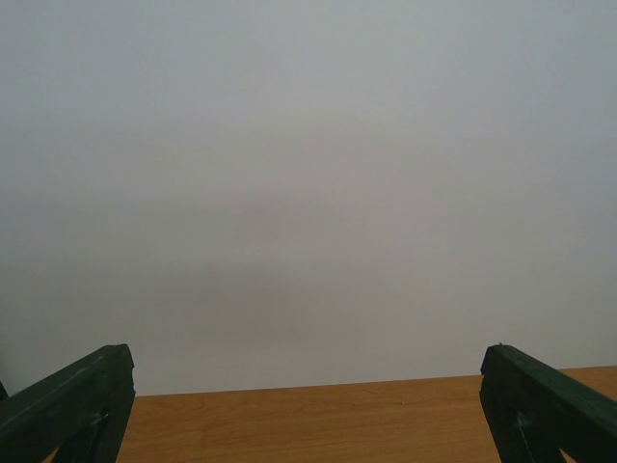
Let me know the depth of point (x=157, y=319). Approximately 48.8 cm
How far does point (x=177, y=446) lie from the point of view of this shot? Approximately 48.8 cm
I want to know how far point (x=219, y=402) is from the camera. Approximately 54.8 cm
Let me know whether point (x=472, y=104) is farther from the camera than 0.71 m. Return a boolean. False
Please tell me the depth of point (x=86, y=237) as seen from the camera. Approximately 42.2 cm
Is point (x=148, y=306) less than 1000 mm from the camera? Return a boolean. True
